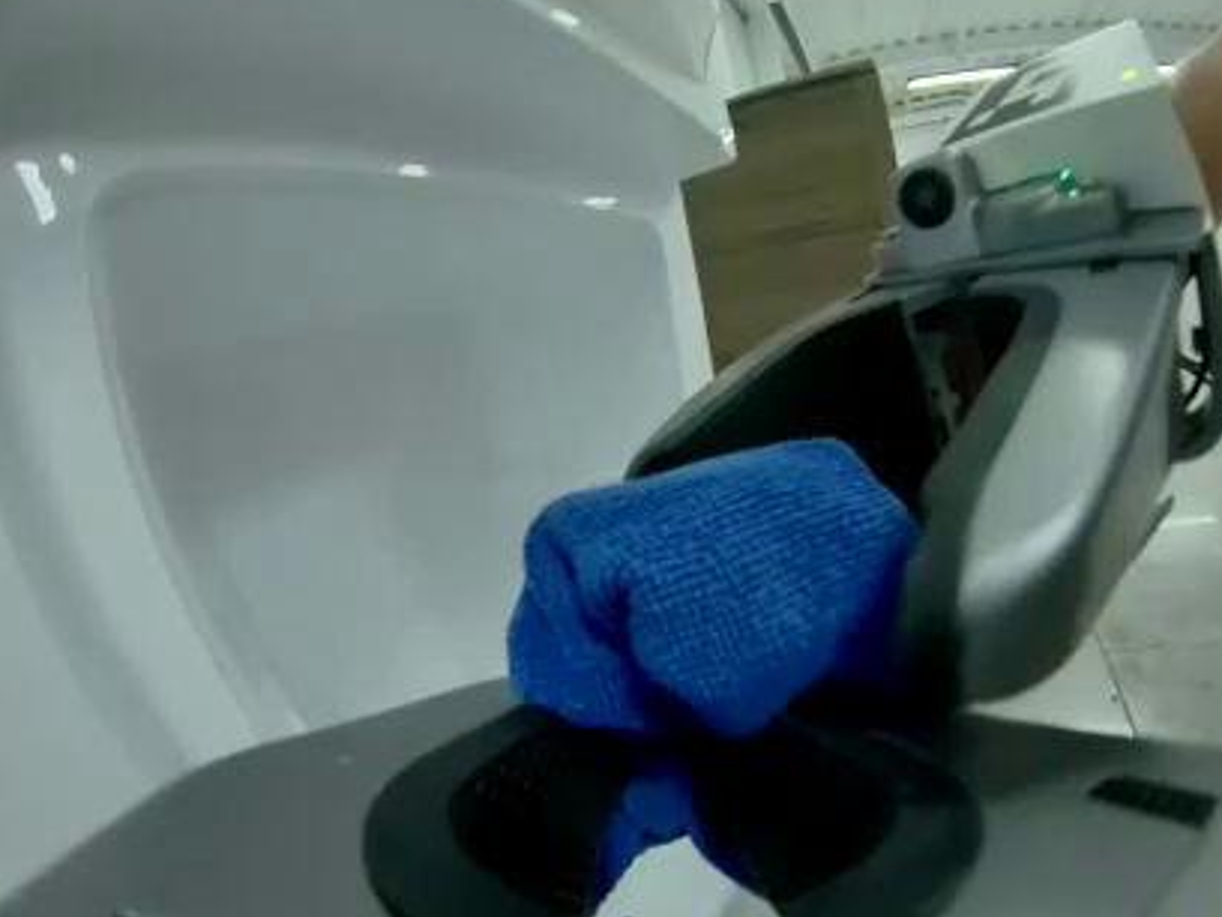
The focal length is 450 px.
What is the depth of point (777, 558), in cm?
7.4
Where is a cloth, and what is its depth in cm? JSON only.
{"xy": [693, 597], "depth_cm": 7.1}
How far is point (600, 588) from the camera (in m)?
0.073
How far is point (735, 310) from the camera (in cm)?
94.2
